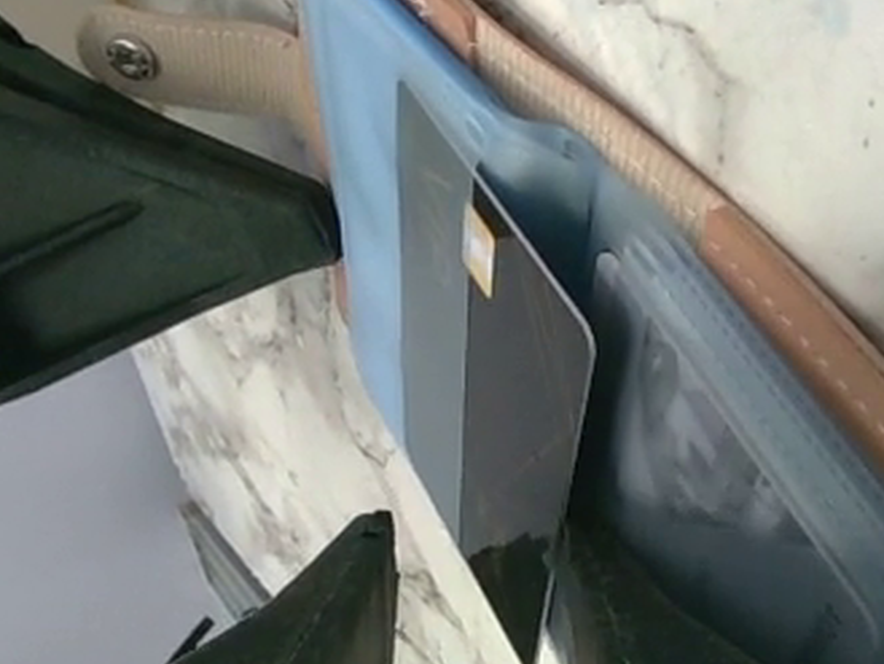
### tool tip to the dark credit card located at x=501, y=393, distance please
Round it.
Estimated at 2 cm.

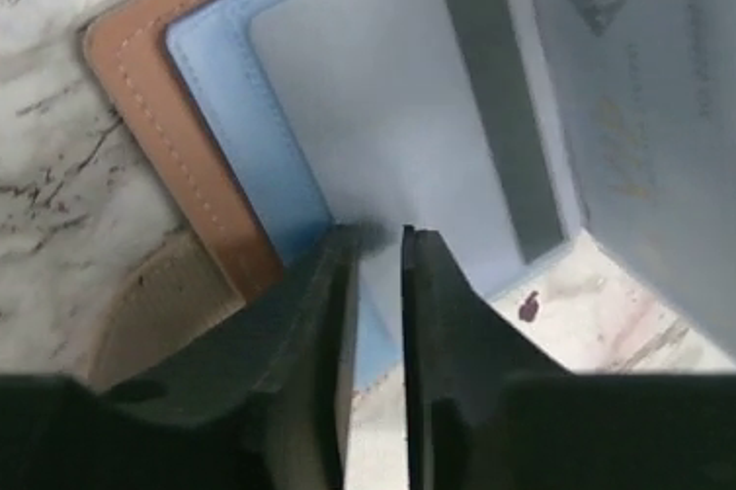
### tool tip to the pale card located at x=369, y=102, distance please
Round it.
Estimated at 3 cm.

